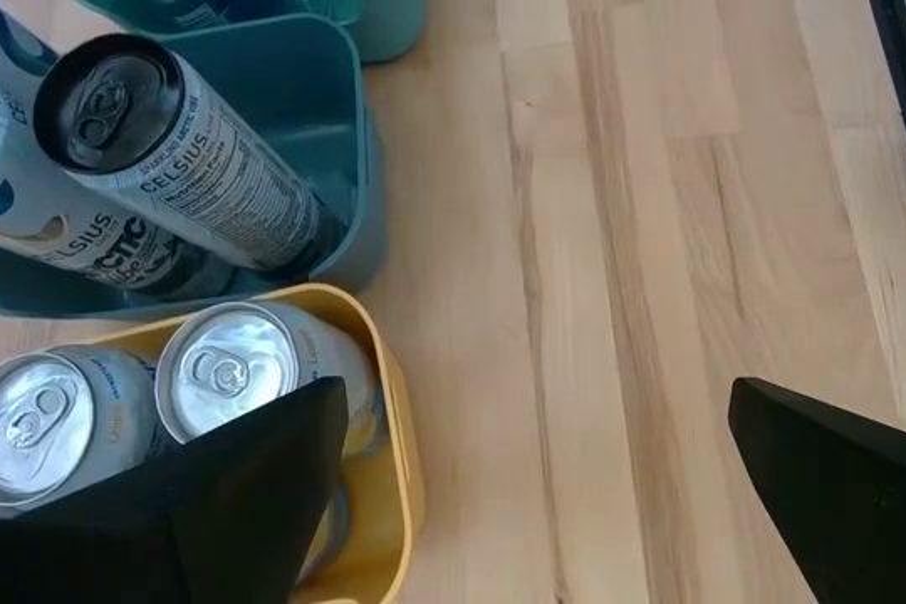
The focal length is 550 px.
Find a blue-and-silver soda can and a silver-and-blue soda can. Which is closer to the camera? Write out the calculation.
Blue-and-silver soda can: at (140, 131), depth ≈ 18.3 cm
Silver-and-blue soda can: at (5, 57), depth ≈ 21.2 cm
Comparison: 18.3 < 21.2
Closer to the camera: blue-and-silver soda can
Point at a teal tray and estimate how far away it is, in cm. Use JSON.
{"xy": [289, 83], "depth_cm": 31.8}
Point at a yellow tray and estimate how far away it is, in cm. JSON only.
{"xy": [359, 579], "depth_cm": 27.9}
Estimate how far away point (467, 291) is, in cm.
32.0
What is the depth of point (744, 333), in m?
0.297
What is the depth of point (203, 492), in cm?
6.4
